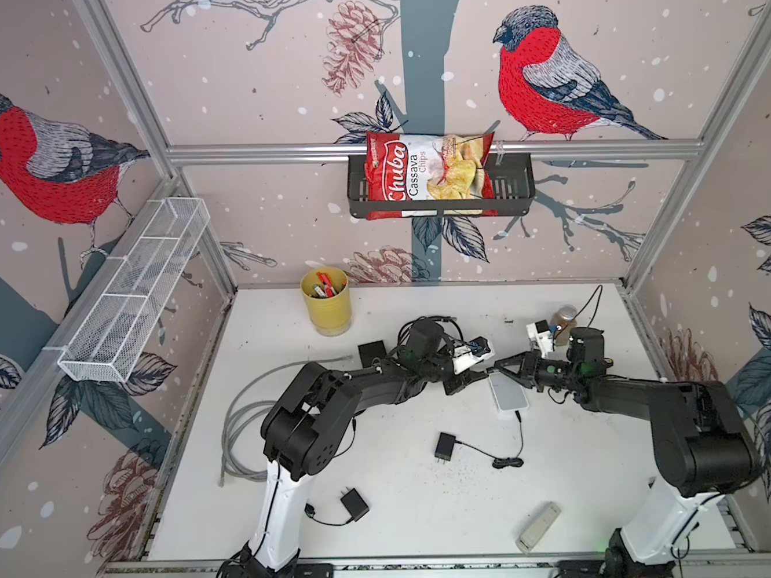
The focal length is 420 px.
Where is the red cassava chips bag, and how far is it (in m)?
(398, 166), 0.888 m
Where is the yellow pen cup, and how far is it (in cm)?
(328, 299), 100.3 cm
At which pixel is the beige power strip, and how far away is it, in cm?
(545, 517), 79.0 cm
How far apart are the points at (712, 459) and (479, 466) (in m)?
0.47
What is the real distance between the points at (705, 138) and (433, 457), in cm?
90.9
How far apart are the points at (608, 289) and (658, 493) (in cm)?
76.4
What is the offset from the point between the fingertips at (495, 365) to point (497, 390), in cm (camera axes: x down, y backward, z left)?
6.4, -4.6, -1.5
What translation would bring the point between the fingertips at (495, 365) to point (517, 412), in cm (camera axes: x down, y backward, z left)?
10.9, -2.3, -5.5
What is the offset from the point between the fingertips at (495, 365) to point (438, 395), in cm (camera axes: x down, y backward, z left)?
5.9, 5.0, 13.1
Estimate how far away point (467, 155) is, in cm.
86.7
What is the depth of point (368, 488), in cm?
85.8
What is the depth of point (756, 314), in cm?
81.5
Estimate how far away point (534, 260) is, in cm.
122.4
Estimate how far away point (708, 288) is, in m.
0.95
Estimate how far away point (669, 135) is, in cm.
94.5
